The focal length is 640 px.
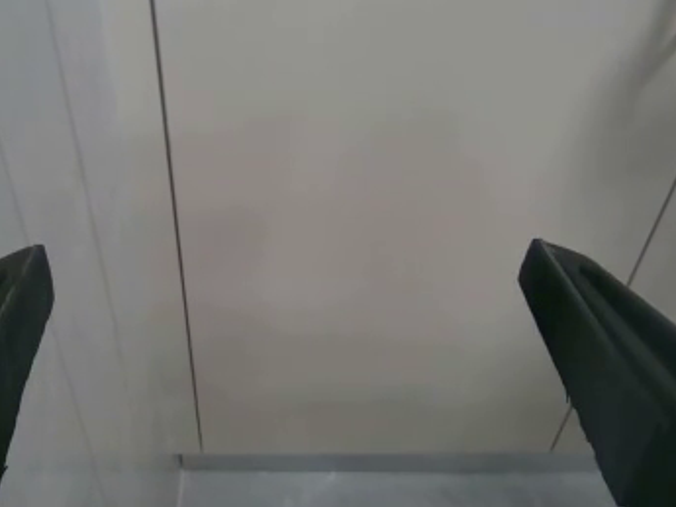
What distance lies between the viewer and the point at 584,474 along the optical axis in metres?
0.88

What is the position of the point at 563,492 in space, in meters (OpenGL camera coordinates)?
(0.288, -0.311, -0.856)

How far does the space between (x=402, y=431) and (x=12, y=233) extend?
61.5 cm

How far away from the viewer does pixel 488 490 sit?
84.1 centimetres

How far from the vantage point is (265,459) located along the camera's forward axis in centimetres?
80.0

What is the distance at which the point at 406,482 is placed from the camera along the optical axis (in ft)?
2.72

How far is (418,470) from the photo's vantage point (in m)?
0.84

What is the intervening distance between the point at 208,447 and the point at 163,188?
1.236 ft

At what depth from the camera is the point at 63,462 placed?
0.34 metres

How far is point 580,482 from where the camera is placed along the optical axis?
87.0 cm

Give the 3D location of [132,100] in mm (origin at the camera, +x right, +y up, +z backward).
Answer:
(-166, 123, -502)

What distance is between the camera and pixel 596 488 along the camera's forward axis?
87.3cm

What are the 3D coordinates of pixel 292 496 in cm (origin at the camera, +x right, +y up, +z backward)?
(-5.8, -30.9, -79.6)

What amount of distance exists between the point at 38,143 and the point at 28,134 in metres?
0.02

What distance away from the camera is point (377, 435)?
0.80m
